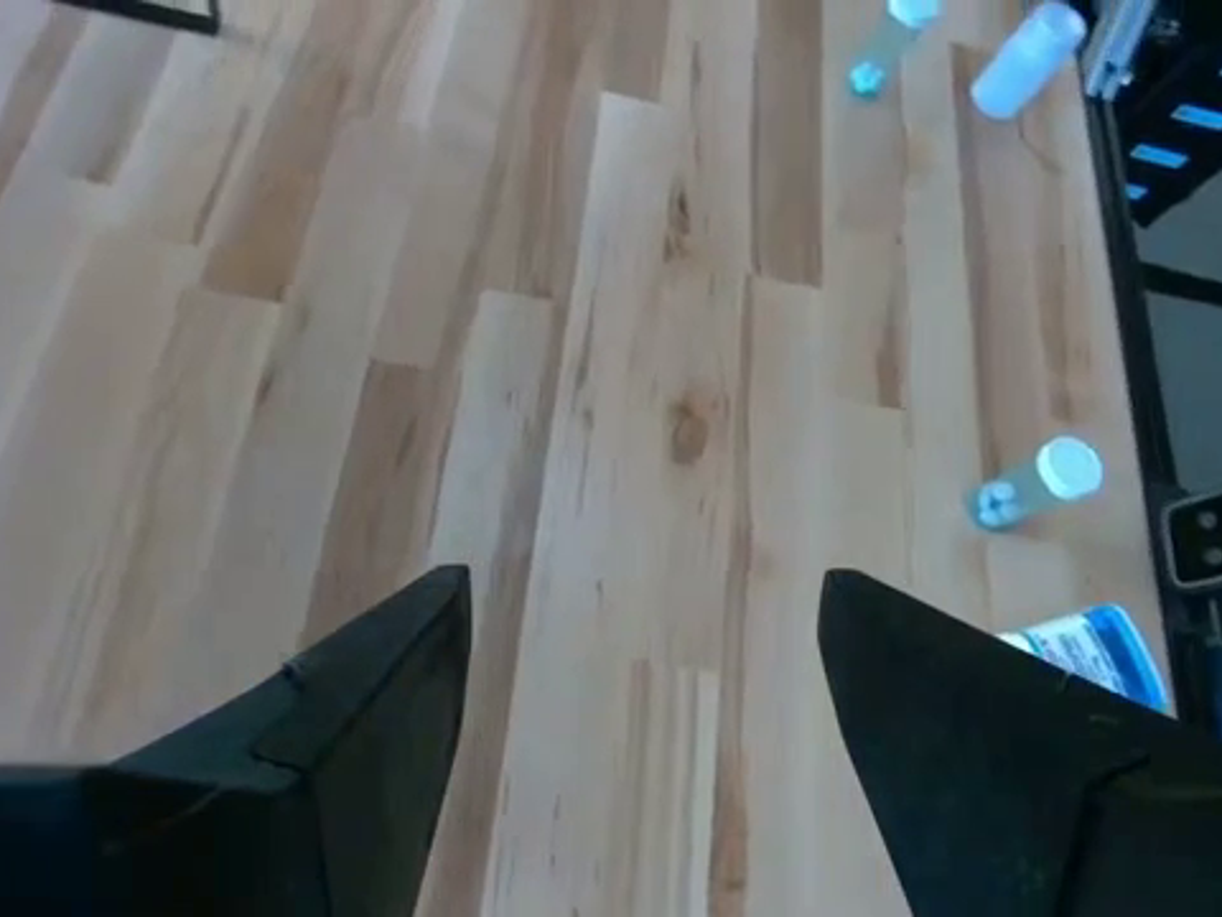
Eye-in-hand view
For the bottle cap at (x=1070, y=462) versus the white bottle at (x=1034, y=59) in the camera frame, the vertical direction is down.
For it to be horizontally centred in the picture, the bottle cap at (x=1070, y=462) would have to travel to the left.
